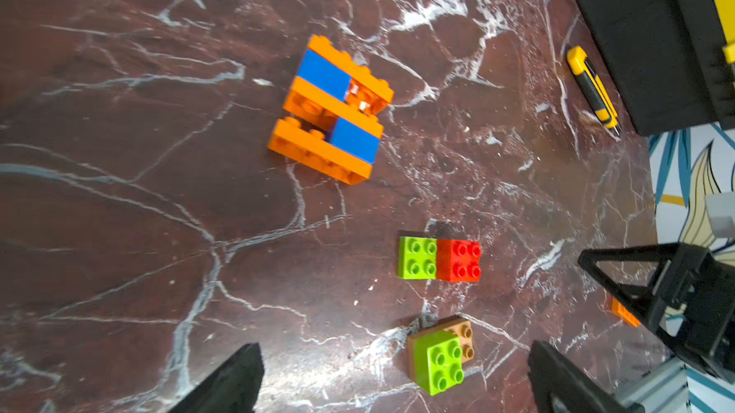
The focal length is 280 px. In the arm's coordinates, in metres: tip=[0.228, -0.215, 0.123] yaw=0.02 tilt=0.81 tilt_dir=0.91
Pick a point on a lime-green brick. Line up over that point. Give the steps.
Lime-green brick: at (415, 248)
Spot straight below the gripper: (303, 295)
Error right in the image ≈ 0.086 m
Error up in the image ≈ 0.028 m
Image right, in the arm's axes = (cos(yaw), sin(yaw)) = (cos(0.02), sin(0.02)) = (1.000, 0.020)
Image up, in the arm's axes = (-sin(yaw), cos(yaw)) = (-0.020, 1.000)
Move = error right × image right + error up × image up = 0.086 × (1.000, 0.020) + 0.028 × (-0.020, 1.000) = (0.085, 0.030) m
Target = tip + move = (0.228, -0.215) + (0.085, 0.030) = (0.313, -0.185) m
Distance to move = √(0.085² + 0.030²) = 0.090 m
Lined up before the move (within 0.02 m)? 0.090 ≥ 0.02, so no
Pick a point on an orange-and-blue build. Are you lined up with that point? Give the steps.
Orange-and-blue build: at (336, 96)
Spot straight below the gripper: (303, 295)
Error right in the image ≈ 0.007 m
Error up in the image ≈ 0.123 m
Image right, in the arm's axes = (cos(yaw), sin(yaw)) = (cos(0.02), sin(0.02)) = (1.000, 0.020)
Image up, in the arm's axes = (-sin(yaw), cos(yaw)) = (-0.020, 1.000)
Move = error right × image right + error up × image up = 0.007 × (1.000, 0.020) + 0.123 × (-0.020, 1.000) = (0.005, 0.123) m
Target = tip + move = (0.228, -0.215) + (0.005, 0.123) = (0.233, -0.092) m
Distance to move = √(0.005² + 0.123²) = 0.123 m
Lined up (within 0.02 m)? 0.123 ≥ 0.02, so no
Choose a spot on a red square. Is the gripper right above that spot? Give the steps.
Red square: at (457, 254)
Spot straight below the gripper: (303, 295)
Error right in the image ≈ 0.111 m
Error up in the image ≈ 0.024 m
Image right, in the arm's axes = (cos(yaw), sin(yaw)) = (cos(0.02), sin(0.02)) = (1.000, 0.020)
Image up, in the arm's axes = (-sin(yaw), cos(yaw)) = (-0.020, 1.000)
Move = error right × image right + error up × image up = 0.111 × (1.000, 0.020) + 0.024 × (-0.020, 1.000) = (0.111, 0.026) m
Target = tip + move = (0.228, -0.215) + (0.111, 0.026) = (0.339, -0.189) m
Distance to move = √(0.111² + 0.026²) = 0.114 m
Lined up (within 0.02 m)? 0.114 ≥ 0.02, so no
